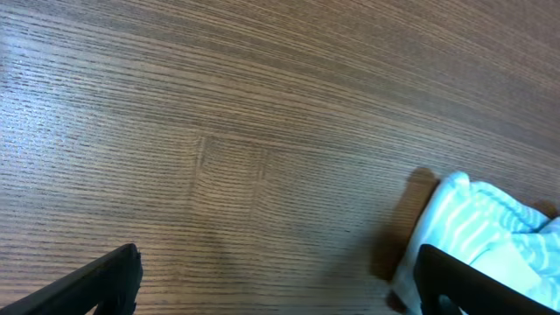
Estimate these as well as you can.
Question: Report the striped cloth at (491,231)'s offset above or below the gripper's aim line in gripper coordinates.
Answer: down 7.1cm

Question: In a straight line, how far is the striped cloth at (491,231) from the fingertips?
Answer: 20.1cm

